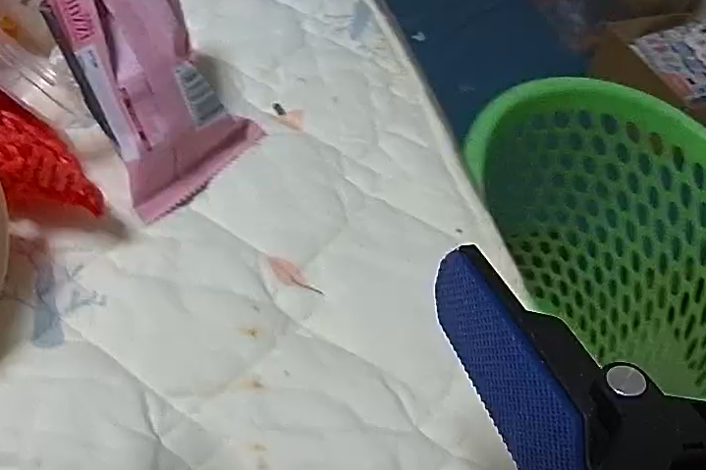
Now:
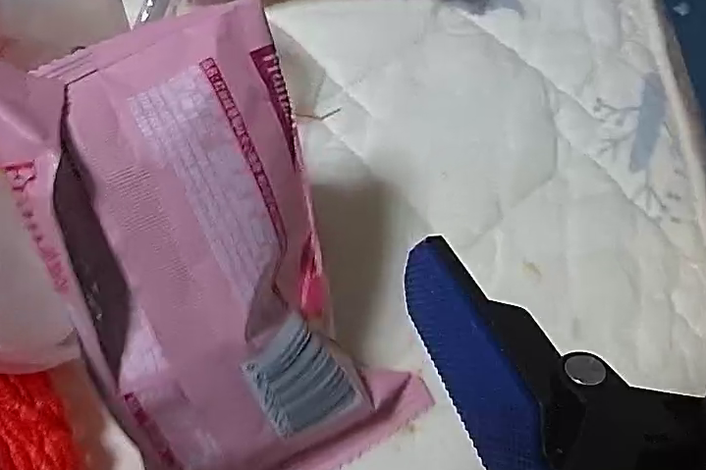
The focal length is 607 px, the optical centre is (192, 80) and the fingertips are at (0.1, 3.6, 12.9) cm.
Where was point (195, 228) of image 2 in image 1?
[144, 9]
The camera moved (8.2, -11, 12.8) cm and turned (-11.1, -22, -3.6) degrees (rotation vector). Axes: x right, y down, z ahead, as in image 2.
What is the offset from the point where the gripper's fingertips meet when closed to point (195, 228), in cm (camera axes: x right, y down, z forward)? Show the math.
In image 1: (144, 9)
Lens distortion: small
Without the rotation = (144, 9) rotated by (11.1, 22, 3.6) degrees = (396, -118)
Shift in y = -118 - 228 = -346 px
Pixels from centre = -118 - 80 = -198 px
Depth = (focal length * move down - pixels from centre * move ahead) / shift = (607 * (-11) - (-198) * 12.8) / (-346) = (-6677 - (-2534.4)) / (-346) = -4142.6 / (-346) = 12.0 cm
Right of the camera = (x - centre x) * depth / focal length = (195 - 192) * 12.0 / 607 = 0.1 cm
Down from the camera = (y - centre y) * depth / focal length = (228 - 80) * 12.0 / 607 = 2.9 cm
Offset = (right, down, depth) - fingertips = (0.1, 2.9, 12.0) - (0.1, 3.6, 12.9) = (0.0, -0.7, -0.9) cm
Would closing now pinch that exact spot? yes
